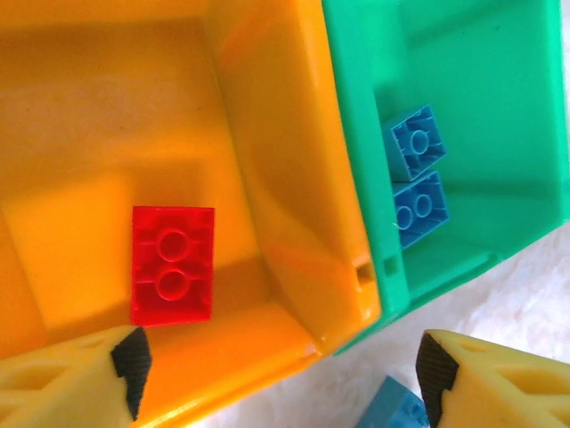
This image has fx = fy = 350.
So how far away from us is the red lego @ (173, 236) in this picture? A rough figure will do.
14 centimeters.

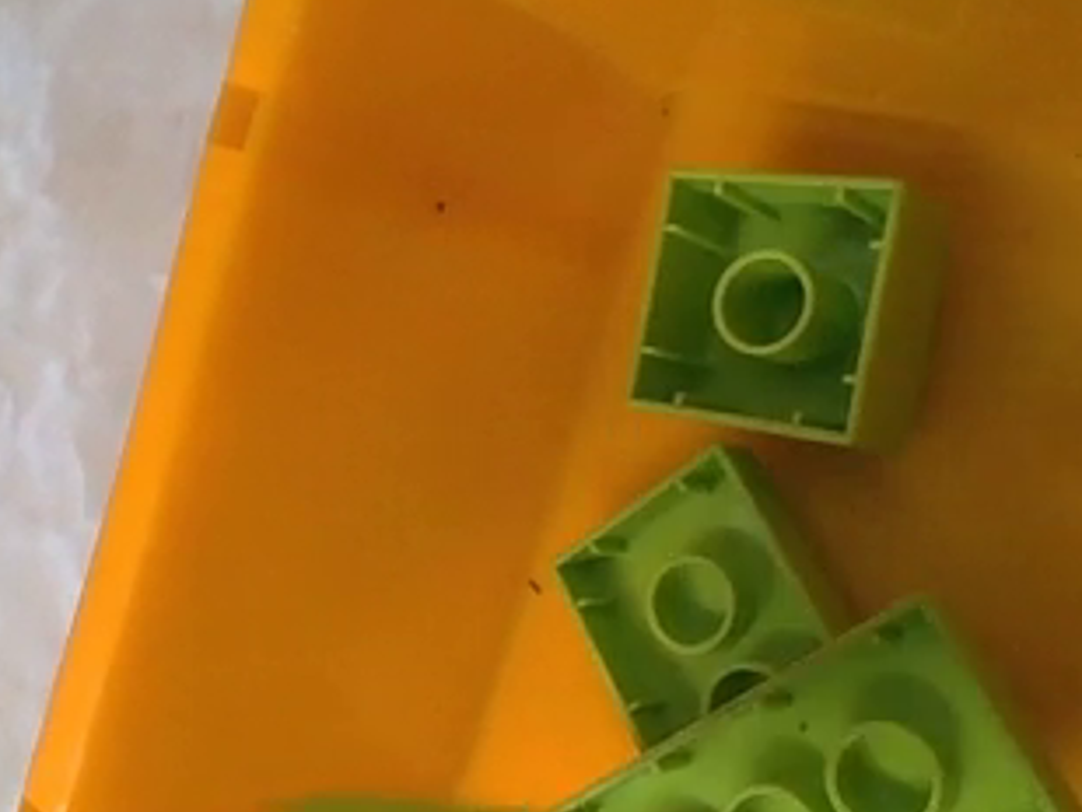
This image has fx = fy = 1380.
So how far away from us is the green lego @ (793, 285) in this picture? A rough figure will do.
17 centimeters.

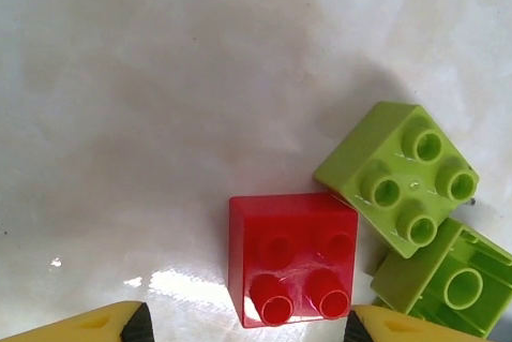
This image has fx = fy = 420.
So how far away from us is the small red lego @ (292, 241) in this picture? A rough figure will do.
11 centimeters.

